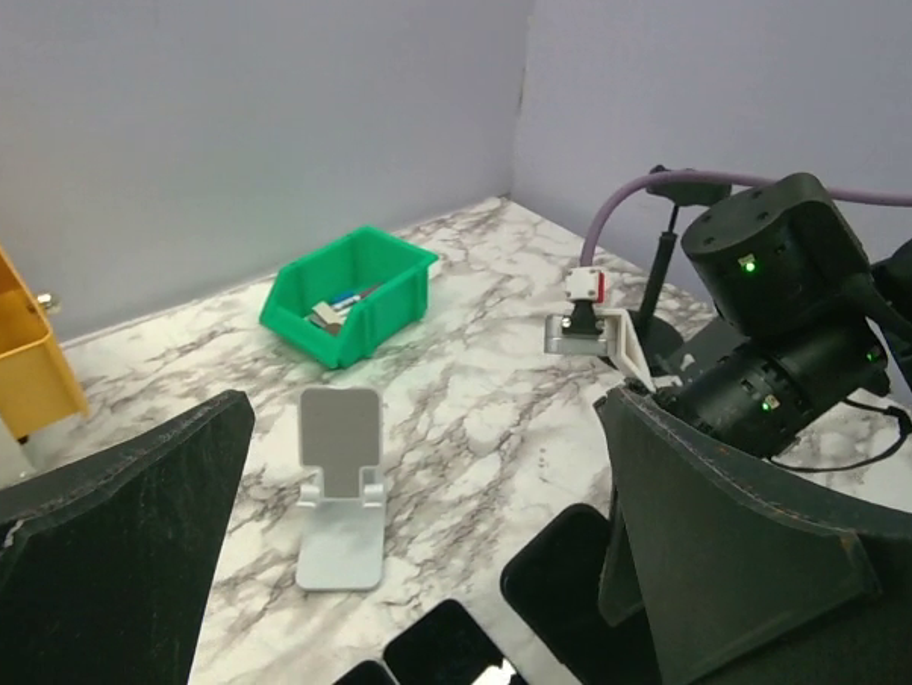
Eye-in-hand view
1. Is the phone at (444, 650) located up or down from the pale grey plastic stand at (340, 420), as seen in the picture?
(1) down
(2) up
(1) down
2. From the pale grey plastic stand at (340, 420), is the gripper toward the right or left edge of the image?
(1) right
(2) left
(1) right
